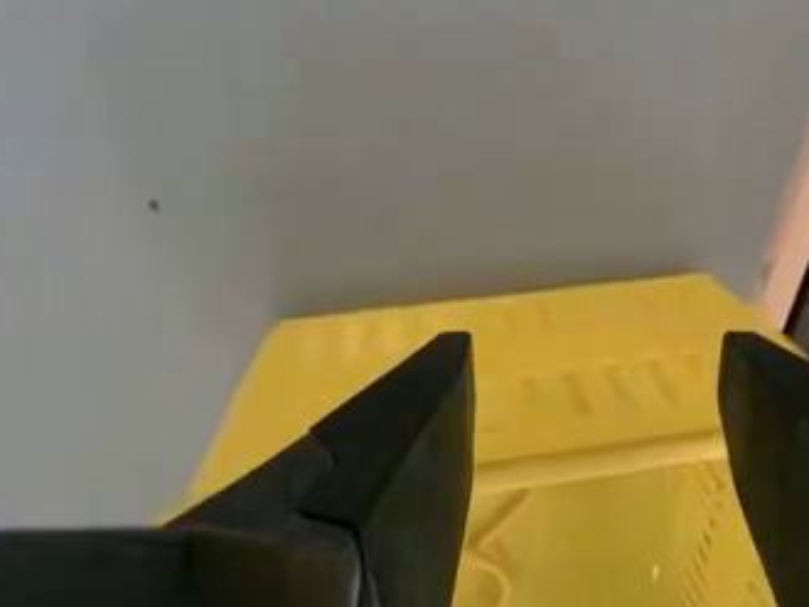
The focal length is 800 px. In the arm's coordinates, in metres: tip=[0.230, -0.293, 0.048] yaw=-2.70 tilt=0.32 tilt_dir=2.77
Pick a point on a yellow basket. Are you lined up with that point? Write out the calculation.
Yellow basket: pixel (566, 396)
Spot straight below the gripper: (518, 192)
Offset right in the image ≈ -0.001 m
Offset up in the image ≈ -0.015 m
Image right, in the arm's axes = (cos(yaw), sin(yaw)) = (cos(-2.70), sin(-2.70)) = (-0.904, -0.427)
Image up, in the arm's axes = (-sin(yaw), cos(yaw)) = (0.427, -0.904)
Move = offset right × image right + offset up × image up = -0.001 × (-0.904, -0.427) + (-0.015) × (0.427, -0.904) = (-0.006, 0.014) m
Target = tip + move = (0.230, -0.293) + (-0.006, 0.014) = (0.224, -0.279) m
Distance to move = √((-0.006)² + 0.014²) = 0.015 m
Lined up (within 0.02 m)? 0.015 < 0.02, so yes
